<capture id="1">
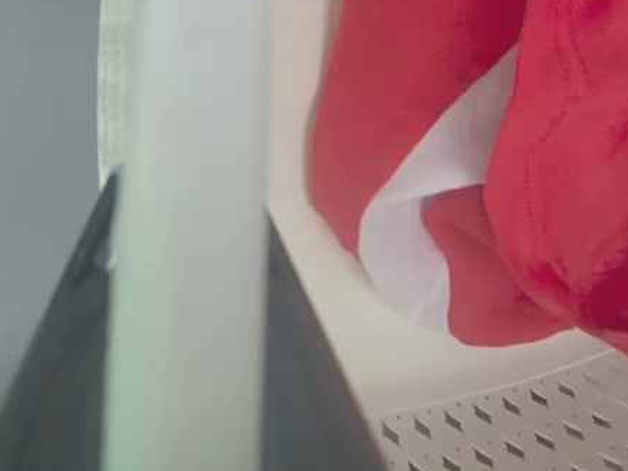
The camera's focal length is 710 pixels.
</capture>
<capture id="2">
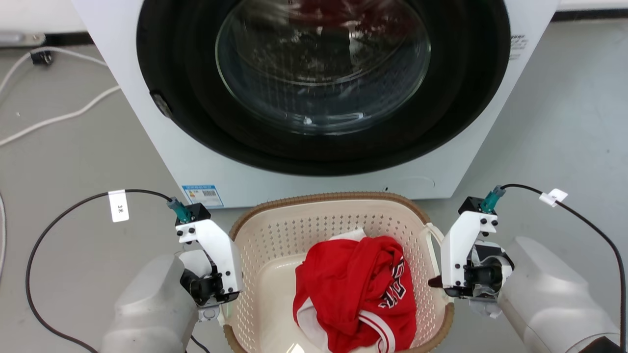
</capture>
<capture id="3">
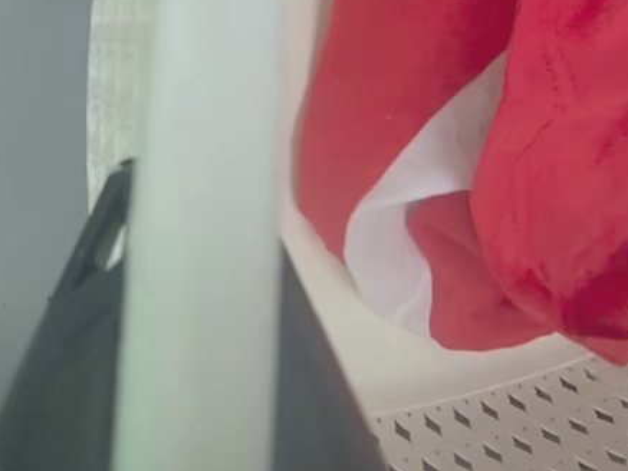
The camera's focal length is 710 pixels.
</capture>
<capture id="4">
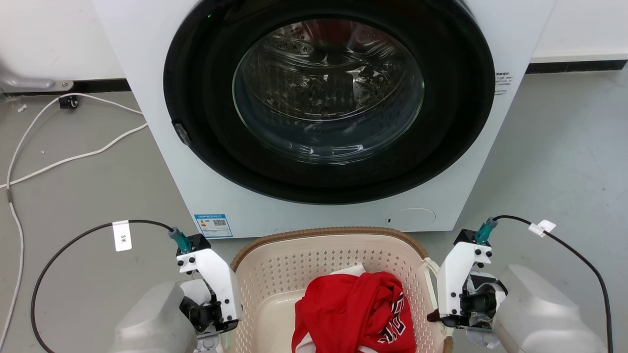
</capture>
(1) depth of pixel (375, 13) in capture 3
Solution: 232 mm
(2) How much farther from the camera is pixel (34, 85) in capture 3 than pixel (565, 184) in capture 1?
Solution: 186 mm
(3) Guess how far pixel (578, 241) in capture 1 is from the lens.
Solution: 221 mm
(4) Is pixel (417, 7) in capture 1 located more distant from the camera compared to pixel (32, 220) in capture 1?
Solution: No
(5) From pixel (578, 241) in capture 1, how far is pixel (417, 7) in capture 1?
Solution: 85 mm
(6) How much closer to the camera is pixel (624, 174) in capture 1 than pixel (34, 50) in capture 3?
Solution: 177 mm
